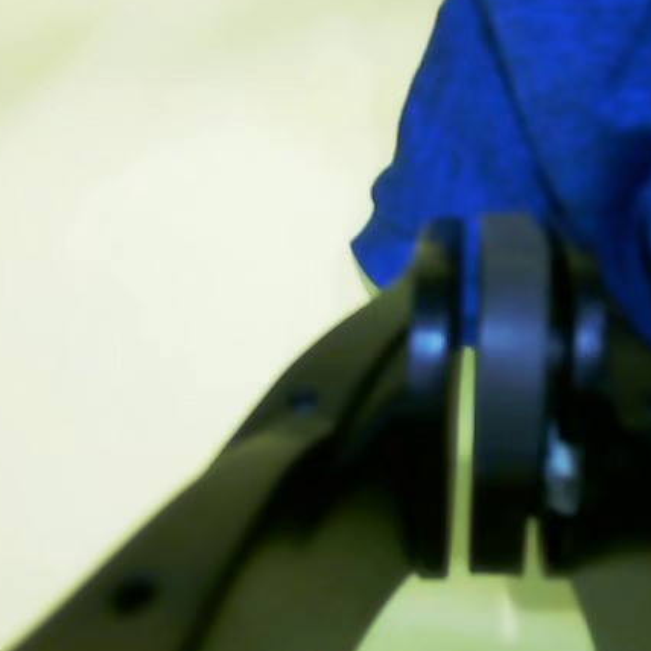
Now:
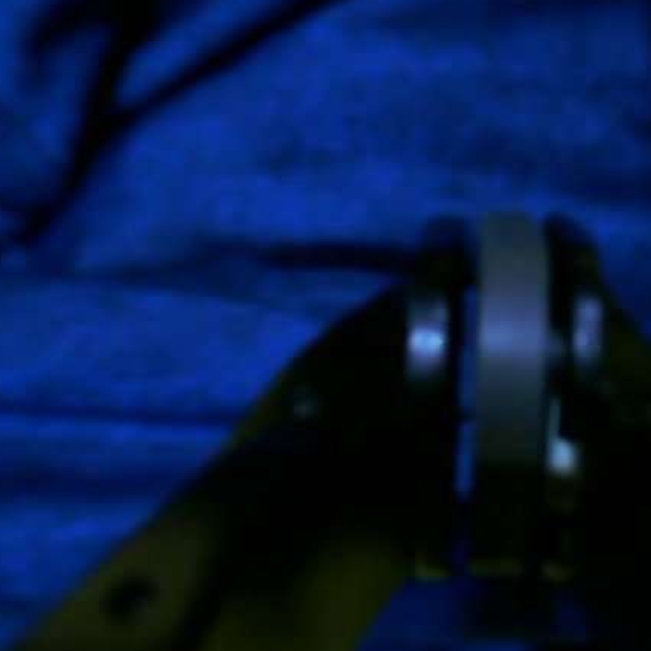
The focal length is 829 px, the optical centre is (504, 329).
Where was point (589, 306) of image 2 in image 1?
on the gripper
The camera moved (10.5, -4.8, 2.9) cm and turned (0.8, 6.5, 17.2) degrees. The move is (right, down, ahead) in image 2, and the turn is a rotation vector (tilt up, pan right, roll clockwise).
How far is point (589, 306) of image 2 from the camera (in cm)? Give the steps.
Same point in image 1: it moves with the camera, so can't triangulate
Depth ≈ 9.8 cm
